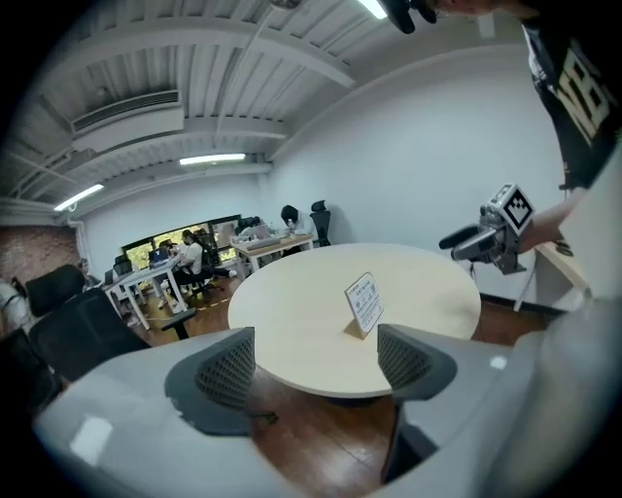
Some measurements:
The camera is separated from point (185,307) by 1.59 m.
The distance of point (275,319) from point (303,214) is about 1.76 m.
Measured from the camera, point (230,210) is 3.59 m away.
The range from the camera to point (303,214) is 1.99 m.
Of point (274,266) and point (275,319), the camera is farther from point (274,266).
